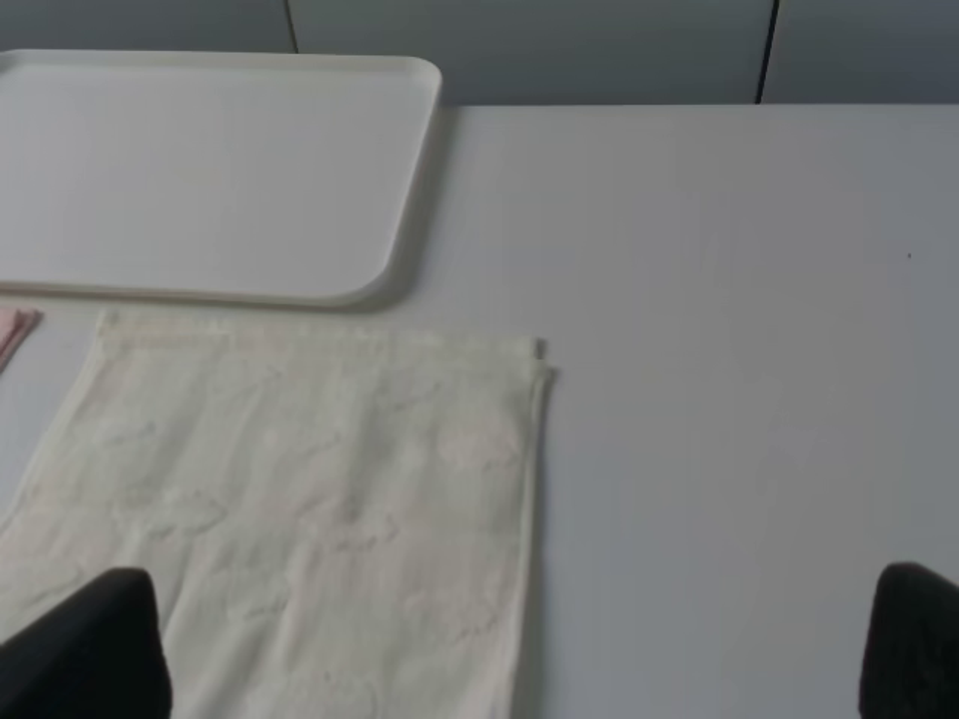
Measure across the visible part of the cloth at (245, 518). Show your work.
True size ≈ 24.8 cm
Endpoints: (18, 496), (530, 546)
Size in the image = √((530 − 18)² + (546 − 496)²) = 514 px
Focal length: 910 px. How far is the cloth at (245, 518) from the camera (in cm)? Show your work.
Distance = focal length × true size ÷ size in the image = 910 × 24.8 ÷ 514 = 43.9 cm
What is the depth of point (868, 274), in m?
0.520
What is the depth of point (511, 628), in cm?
38.5
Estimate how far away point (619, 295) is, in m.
0.517
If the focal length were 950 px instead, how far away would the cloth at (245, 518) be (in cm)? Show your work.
Distance = focal length × true size ÷ size in the image = 950 × 24.8 ÷ 514 = 45.8 cm
